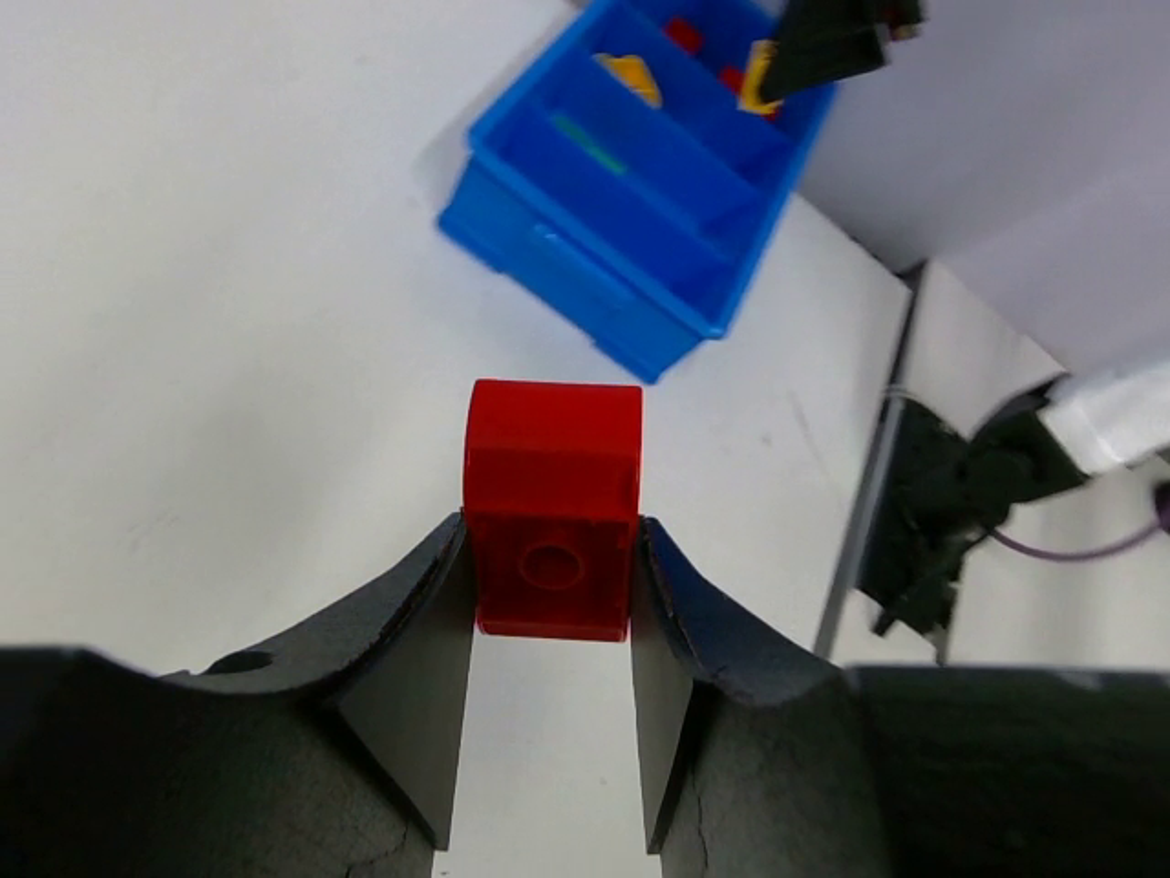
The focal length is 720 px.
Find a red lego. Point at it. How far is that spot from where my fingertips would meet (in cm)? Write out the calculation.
Where the fingertips would meet: pixel (554, 528), depth ≈ 14.9 cm
Red lego: pixel (554, 449), depth ≈ 13.0 cm
Forward = object depth - fingertip depth = 13.0 - 14.9 = -1.9 cm
Right of the fingertips ≈ 0.1 cm
Down from the fingertips ≈ -1.7 cm
Total distance = sqrt(forward^2 + right^2 + down^2) = sqrt((-1.9)^2 + 0.1^2 + (-1.7)^2) = 2.6 cm
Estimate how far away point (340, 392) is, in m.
0.413
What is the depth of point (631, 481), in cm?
13.0
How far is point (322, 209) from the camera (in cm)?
44.8
